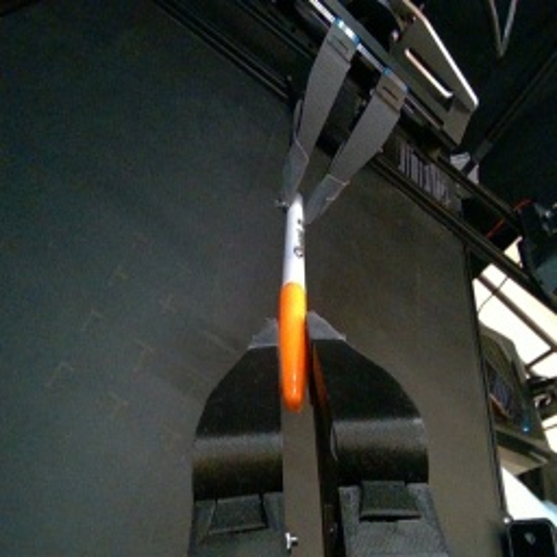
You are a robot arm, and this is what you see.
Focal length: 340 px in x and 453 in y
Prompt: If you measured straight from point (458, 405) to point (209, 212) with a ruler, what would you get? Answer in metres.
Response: 0.385

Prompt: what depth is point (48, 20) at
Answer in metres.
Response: 0.452

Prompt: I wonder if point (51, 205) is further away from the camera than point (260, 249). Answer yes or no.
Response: No.

